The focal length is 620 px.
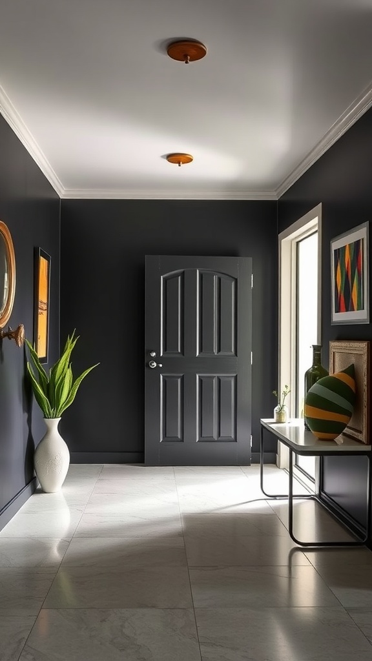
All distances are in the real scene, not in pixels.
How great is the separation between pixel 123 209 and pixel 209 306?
123 cm

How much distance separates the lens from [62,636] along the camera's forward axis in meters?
2.35

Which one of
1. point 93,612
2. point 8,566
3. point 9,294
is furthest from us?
point 9,294

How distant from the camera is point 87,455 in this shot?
5.71 m

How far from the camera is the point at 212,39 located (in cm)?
281

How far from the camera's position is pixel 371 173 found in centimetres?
345

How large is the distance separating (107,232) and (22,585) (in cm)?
364

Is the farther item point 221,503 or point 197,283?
point 197,283

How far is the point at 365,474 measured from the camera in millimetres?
3486

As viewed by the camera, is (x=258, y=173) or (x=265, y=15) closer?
(x=265, y=15)

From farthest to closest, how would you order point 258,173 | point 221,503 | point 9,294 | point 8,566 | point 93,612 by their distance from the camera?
point 258,173 → point 221,503 → point 9,294 → point 8,566 → point 93,612

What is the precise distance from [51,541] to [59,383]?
1328 mm

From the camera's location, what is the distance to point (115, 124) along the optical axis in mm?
3908

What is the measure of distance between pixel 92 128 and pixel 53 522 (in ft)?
8.21

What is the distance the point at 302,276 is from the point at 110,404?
6.94 ft

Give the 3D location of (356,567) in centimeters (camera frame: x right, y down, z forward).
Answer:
(85, 119, 310)

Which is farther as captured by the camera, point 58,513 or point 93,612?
point 58,513

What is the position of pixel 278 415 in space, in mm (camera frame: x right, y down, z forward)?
(634, 585, 4246)

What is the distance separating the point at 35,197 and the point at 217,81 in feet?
6.10

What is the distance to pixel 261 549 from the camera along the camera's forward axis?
3355mm

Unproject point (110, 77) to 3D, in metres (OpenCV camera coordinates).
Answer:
(-0.39, -1.32, 3.21)

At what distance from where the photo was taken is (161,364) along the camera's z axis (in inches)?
222

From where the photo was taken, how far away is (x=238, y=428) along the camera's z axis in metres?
5.70
